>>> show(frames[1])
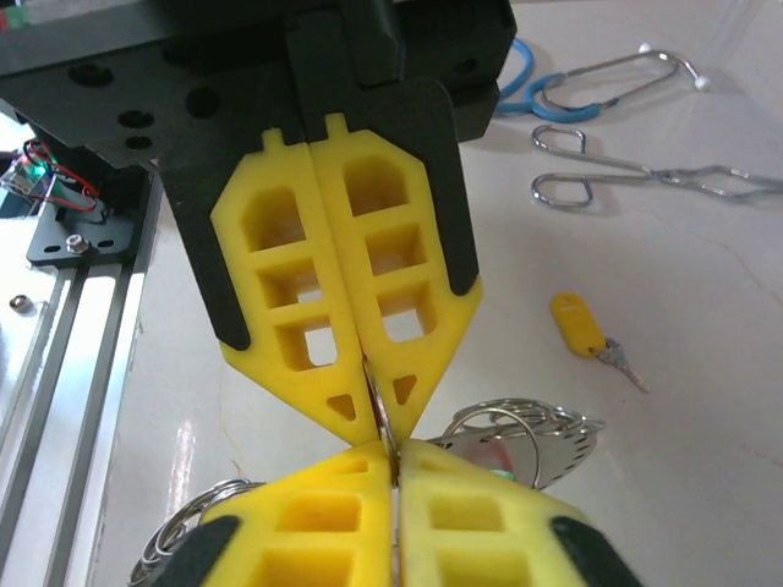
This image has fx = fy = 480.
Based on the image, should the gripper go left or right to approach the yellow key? right
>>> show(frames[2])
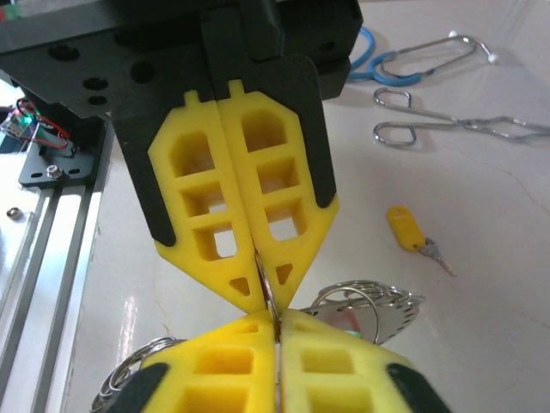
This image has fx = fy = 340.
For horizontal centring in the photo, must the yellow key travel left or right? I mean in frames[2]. left
